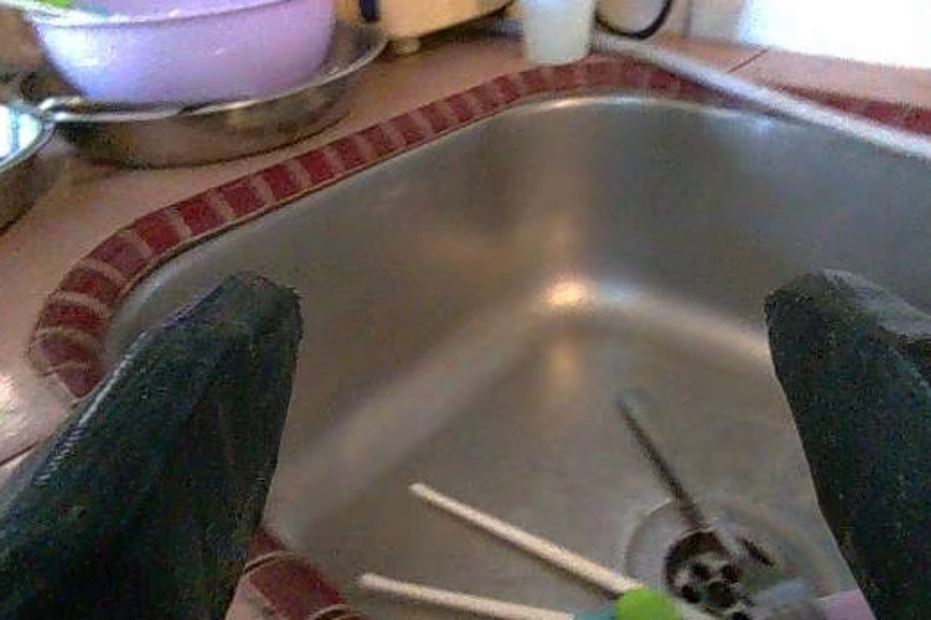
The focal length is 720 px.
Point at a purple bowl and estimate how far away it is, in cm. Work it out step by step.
Position in the image: (218, 33)
Edge pixels: (42, 44), (332, 26)
Size in pixels = sqrt((332 - 42)^2 + (44 - 26)^2) = 291 px
True size: about 12.7 cm
Depth = focal length * true size / size in pixels = 720 * 12.7 / 291 = 31.4 cm
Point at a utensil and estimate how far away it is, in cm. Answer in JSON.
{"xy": [162, 133], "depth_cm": 30.0}
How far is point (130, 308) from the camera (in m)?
0.248
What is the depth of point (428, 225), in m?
0.375
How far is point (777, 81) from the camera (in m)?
0.373
